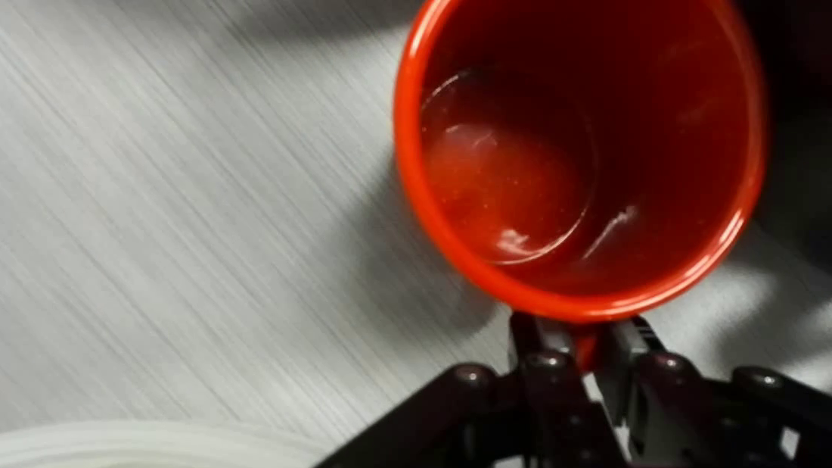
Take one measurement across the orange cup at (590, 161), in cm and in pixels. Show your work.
Actual span ≈ 8.8 cm
Endpoints: (398, 161), (763, 161)
Span in pixels = 763 − 398 = 365 px
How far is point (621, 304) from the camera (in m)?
0.136
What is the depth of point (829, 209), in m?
0.148
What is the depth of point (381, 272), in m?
0.212
